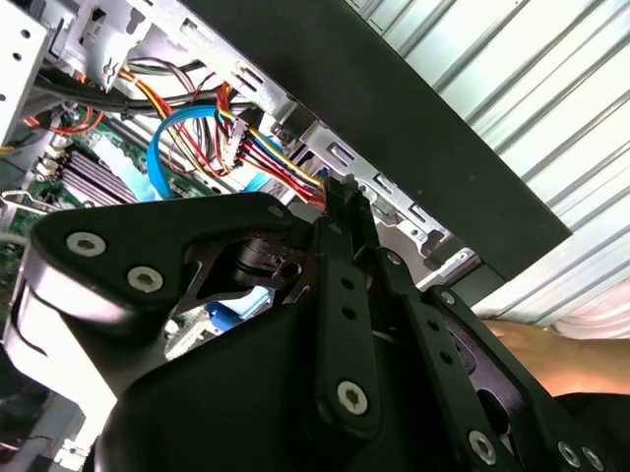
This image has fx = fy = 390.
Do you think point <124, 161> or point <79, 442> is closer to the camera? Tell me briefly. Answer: Going with point <124, 161>.
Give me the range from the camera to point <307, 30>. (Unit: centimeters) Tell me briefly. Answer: About 13.6cm from the camera.
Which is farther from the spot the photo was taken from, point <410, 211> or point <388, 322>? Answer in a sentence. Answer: Point <410, 211> is deeper.
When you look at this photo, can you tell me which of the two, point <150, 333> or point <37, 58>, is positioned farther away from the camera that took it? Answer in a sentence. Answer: Point <37, 58> is the more distant one.
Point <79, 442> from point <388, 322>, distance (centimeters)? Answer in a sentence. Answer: It's about 42.0cm.
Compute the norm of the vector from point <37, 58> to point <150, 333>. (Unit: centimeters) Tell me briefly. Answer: Around 14.5cm.
